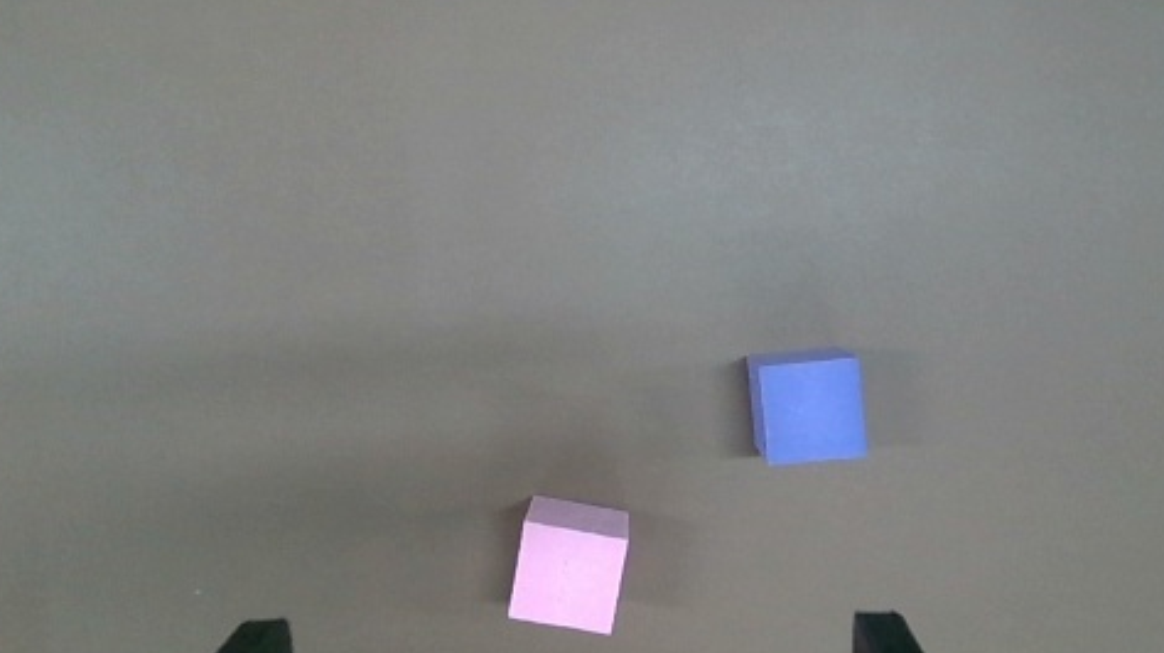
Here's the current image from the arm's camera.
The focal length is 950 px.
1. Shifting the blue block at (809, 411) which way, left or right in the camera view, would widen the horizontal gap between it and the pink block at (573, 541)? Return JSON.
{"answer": "right"}
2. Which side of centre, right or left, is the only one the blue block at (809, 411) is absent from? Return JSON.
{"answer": "left"}
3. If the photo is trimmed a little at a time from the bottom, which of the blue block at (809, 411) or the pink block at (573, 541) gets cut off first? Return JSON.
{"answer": "the pink block"}
